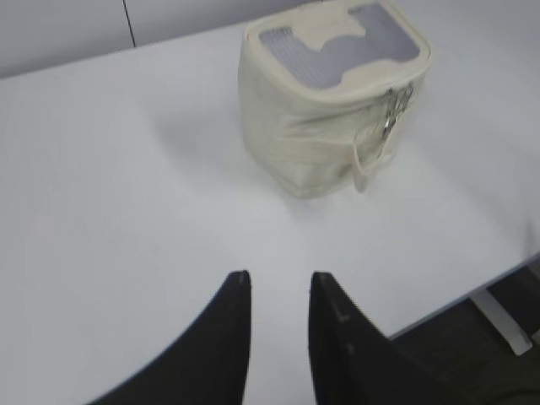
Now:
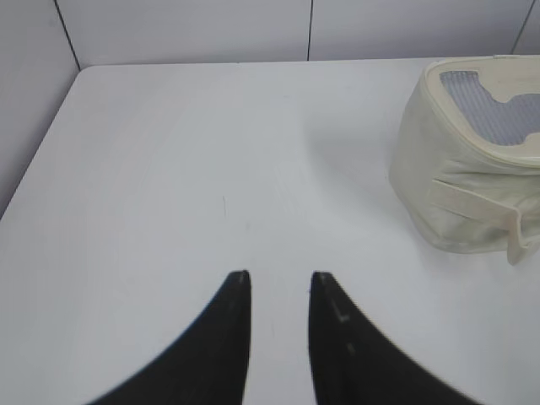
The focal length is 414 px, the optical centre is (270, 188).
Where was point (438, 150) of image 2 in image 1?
[275, 108]
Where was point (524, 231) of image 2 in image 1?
[363, 161]
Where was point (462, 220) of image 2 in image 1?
[314, 166]
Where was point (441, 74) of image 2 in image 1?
[260, 35]
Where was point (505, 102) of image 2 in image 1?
[319, 49]
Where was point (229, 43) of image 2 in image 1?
[37, 44]
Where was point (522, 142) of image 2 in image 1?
[340, 82]
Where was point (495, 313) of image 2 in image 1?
[361, 238]
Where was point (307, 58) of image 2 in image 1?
[134, 44]
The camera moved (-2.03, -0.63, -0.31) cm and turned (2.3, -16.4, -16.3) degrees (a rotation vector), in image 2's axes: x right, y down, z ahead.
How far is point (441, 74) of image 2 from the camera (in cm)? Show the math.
In image 1: (260, 35)
Lens distortion: small
With the camera's turn undone = (260, 35) rotated by (-2.3, 16.4, 16.3) degrees = (422, 67)
Disparity in x = 422 - 441 = -19 px
Pixels from centre = 422 - 270 = 152 px
Depth = (focal length * move right - pixels from centre * move ahead) / disparity = (414 * (-2.03) - 152 * (-0.31)) / (-19) = (-840.42 - (-47.12)) / (-19) = -793.3 / (-19) = 41.8 cm
